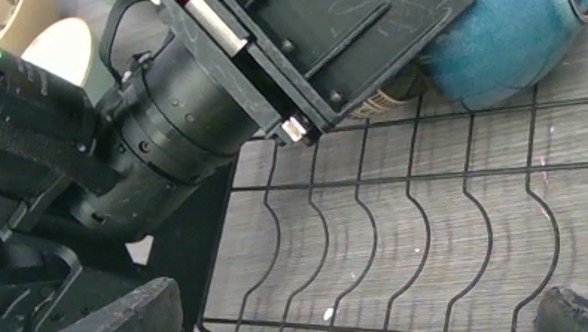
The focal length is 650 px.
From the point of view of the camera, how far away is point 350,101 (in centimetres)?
28.0

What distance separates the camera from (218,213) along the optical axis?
43.7cm

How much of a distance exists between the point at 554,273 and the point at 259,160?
23.3cm

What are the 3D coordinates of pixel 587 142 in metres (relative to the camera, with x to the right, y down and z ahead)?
(0.158, -0.013, 0.334)

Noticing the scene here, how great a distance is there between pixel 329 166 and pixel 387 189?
0.172 feet

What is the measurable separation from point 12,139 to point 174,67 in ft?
0.233

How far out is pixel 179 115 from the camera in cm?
29.3

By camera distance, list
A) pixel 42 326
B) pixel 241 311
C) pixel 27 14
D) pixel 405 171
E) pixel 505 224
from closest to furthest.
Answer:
pixel 42 326, pixel 505 224, pixel 405 171, pixel 241 311, pixel 27 14

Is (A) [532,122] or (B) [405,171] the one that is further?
(B) [405,171]

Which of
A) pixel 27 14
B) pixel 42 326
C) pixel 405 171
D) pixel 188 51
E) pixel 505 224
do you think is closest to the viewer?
pixel 188 51

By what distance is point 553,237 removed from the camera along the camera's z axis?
1.064ft

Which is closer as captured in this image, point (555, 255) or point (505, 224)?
point (555, 255)

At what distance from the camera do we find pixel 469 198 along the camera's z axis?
0.359 m

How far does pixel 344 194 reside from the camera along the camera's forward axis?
419 mm

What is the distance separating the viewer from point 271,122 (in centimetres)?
27.5

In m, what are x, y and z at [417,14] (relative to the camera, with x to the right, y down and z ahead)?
(0.053, -0.064, 0.275)

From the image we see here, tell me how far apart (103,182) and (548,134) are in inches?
9.19

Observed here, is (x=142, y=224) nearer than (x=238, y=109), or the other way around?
(x=238, y=109)

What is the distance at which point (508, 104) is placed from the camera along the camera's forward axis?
0.373 m

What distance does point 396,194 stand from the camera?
1.285 feet

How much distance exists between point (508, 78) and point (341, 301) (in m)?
0.169

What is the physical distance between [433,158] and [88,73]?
31.3cm

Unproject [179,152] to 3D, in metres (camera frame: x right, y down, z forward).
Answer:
(-0.051, -0.005, 0.301)
